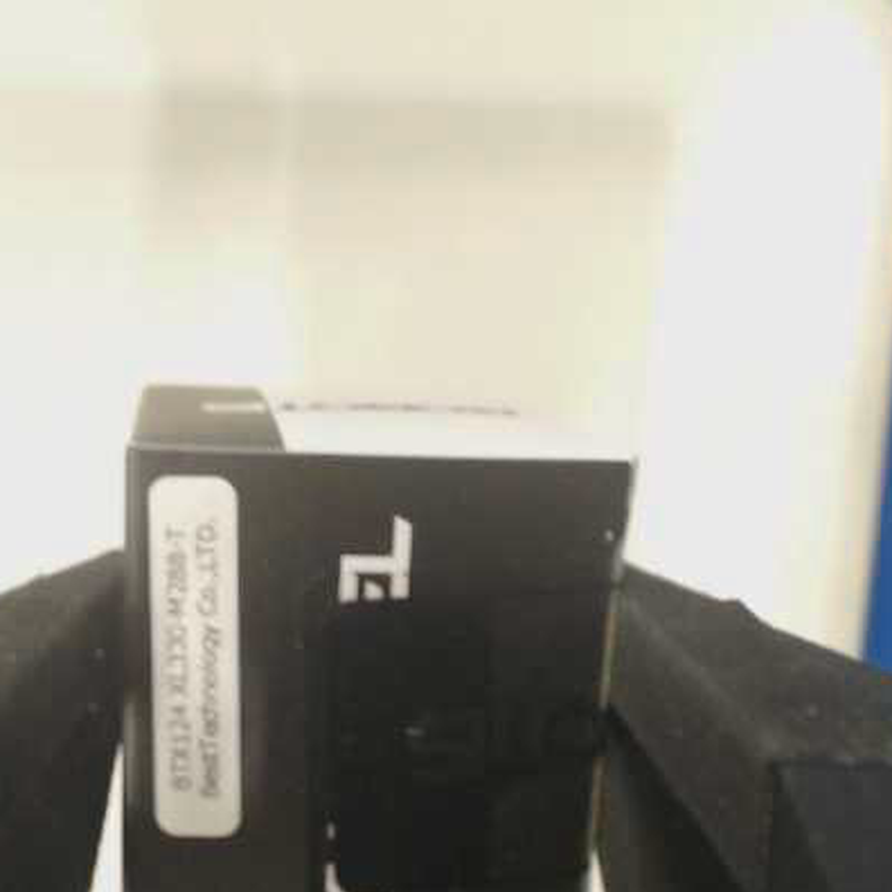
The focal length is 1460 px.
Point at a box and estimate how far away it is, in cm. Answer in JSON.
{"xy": [372, 586], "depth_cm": 13.3}
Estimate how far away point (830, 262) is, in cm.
24.1
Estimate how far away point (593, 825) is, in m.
0.14
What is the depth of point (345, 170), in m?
0.24
